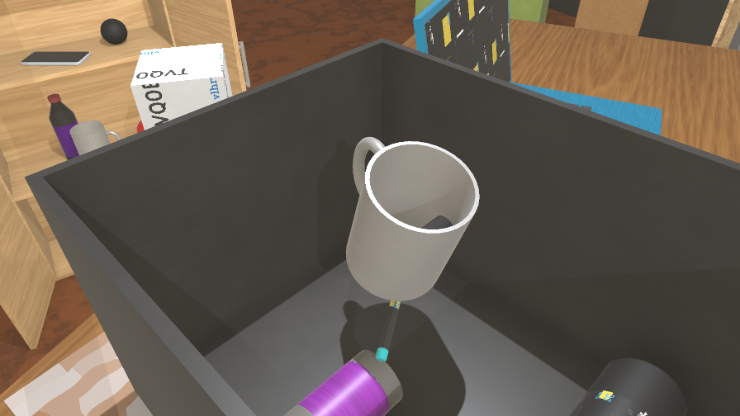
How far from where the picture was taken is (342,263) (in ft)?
1.819

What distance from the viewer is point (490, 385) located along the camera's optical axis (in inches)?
17.28

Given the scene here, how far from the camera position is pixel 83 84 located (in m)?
1.535

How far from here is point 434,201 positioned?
1.405 ft

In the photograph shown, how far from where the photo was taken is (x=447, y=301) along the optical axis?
0.512 meters

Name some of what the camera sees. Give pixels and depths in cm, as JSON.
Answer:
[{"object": "mug", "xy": [415, 201], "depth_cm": 44.1}, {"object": "pencil", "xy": [387, 331], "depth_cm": 40.7}]

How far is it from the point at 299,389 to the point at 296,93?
243 mm

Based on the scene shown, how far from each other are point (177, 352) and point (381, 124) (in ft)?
1.131

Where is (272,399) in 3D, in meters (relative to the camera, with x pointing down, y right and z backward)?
(0.158, -0.080, -0.432)

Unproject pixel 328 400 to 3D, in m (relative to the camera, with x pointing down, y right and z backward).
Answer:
(0.138, -0.030, -0.377)

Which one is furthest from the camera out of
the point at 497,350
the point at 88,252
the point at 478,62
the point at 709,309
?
the point at 478,62

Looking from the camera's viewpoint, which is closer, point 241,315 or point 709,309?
point 709,309

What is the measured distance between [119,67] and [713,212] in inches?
63.83

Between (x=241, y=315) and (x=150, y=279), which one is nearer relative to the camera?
(x=150, y=279)

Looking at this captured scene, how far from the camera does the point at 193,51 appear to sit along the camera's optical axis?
468 mm

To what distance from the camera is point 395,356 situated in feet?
1.520

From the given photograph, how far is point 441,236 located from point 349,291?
0.199 m

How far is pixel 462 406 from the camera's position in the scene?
1.394 ft
